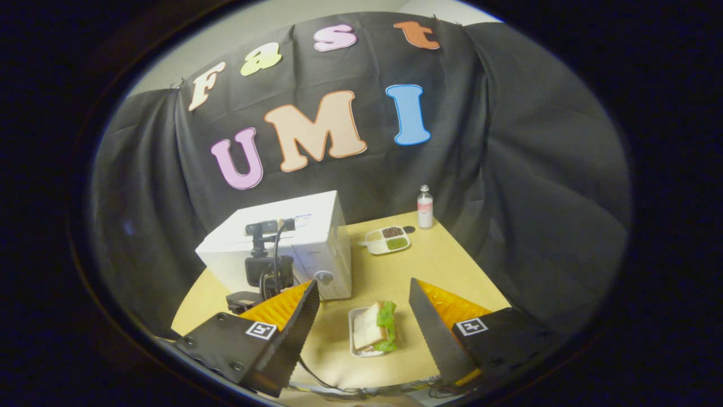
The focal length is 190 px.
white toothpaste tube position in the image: Not in frame
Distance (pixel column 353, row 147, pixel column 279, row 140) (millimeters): 305
